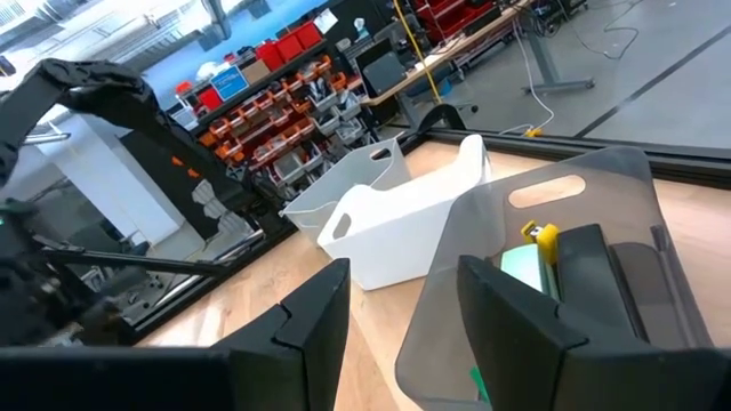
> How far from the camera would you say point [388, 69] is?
2.2 m
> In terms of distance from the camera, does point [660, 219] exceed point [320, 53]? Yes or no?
no
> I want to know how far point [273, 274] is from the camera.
0.6 m
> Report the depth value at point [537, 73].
3.2 m
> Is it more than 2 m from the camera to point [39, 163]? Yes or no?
yes
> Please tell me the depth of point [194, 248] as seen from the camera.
4.9 m
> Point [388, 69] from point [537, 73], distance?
1.6 m
